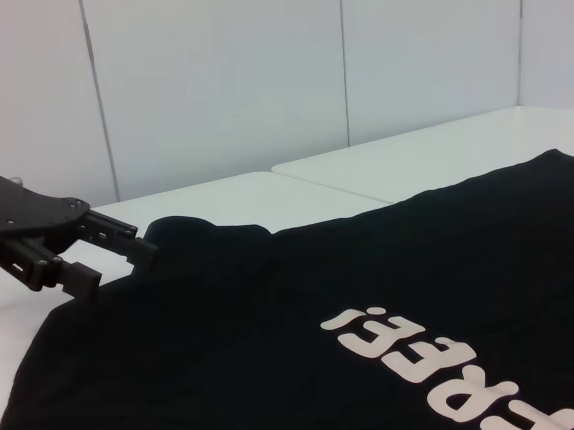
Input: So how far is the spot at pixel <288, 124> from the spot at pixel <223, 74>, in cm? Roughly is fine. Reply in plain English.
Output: The segment joining the spot at pixel <288, 124> and the spot at pixel <223, 74> has a length of 13 centimetres.
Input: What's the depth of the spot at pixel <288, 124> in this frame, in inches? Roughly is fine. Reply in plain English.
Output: In camera coordinates, the spot at pixel <288, 124> has a depth of 38 inches.
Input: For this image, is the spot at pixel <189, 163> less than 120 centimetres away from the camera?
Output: yes
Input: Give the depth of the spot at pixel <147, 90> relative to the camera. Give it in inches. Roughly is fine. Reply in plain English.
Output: Seen from the camera, the spot at pixel <147, 90> lies at a depth of 33 inches.
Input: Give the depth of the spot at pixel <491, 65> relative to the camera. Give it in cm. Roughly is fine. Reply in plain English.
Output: Looking through the camera, the spot at pixel <491, 65> is about 114 centimetres away.
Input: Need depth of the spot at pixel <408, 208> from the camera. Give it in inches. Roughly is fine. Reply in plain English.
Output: The distance from the camera to the spot at pixel <408, 208> is 26 inches.
